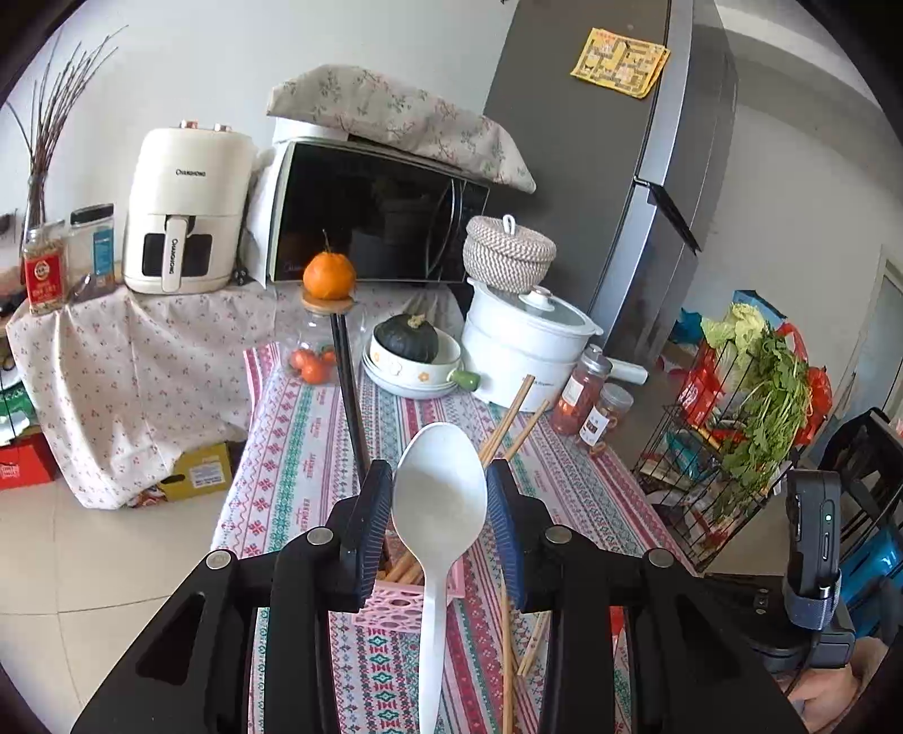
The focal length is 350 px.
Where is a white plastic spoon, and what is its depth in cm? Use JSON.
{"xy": [440, 477], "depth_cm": 11.9}
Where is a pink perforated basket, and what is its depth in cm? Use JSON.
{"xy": [393, 607], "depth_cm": 21.7}
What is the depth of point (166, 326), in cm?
45.2
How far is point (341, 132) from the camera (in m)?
0.434
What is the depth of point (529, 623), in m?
0.274
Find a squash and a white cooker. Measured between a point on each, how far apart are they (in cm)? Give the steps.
Squash: at (406, 335), depth ≈ 52.8 cm
White cooker: at (534, 332), depth ≈ 51.6 cm
Offset in the image plane ≈ 19.8 cm
Depth offset = 52.8 - 51.6 = 1.2 cm
Straight-line distance = √(offset in the image plane² + depth offset²) = √(19.8² + 1.2²) = 19.8 cm
